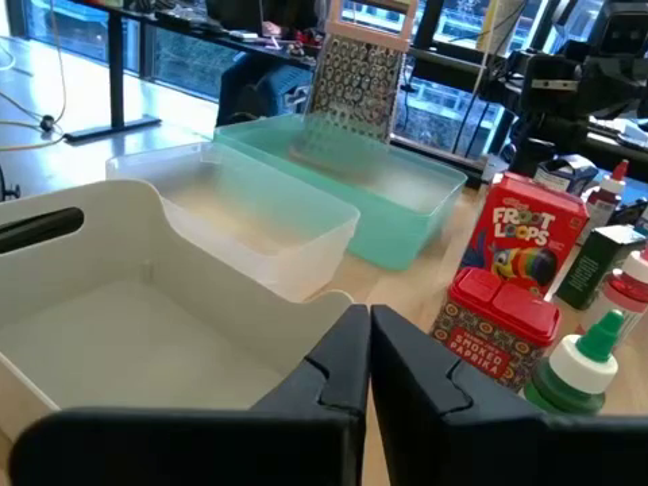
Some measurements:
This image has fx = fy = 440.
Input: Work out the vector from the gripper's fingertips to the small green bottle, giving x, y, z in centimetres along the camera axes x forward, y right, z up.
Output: 10.2, 11.0, -4.4
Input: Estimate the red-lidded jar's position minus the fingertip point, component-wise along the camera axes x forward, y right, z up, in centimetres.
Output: 14.7, 9.1, -2.6
